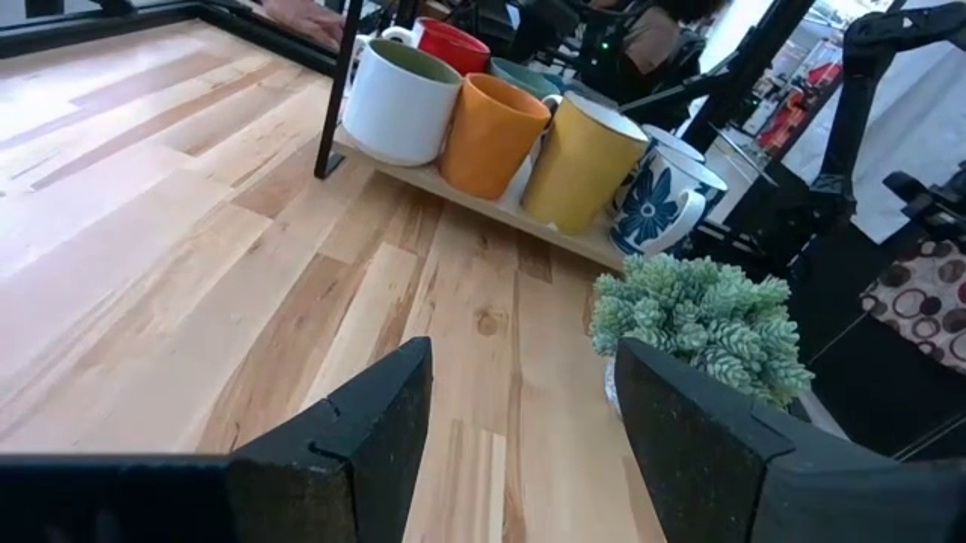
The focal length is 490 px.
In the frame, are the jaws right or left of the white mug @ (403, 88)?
Right

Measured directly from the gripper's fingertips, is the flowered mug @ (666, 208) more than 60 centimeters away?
Nope

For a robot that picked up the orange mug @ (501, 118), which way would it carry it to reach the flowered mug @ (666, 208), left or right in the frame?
Right

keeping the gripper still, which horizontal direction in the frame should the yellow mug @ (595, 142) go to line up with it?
Left

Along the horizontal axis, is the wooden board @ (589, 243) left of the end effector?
Nope

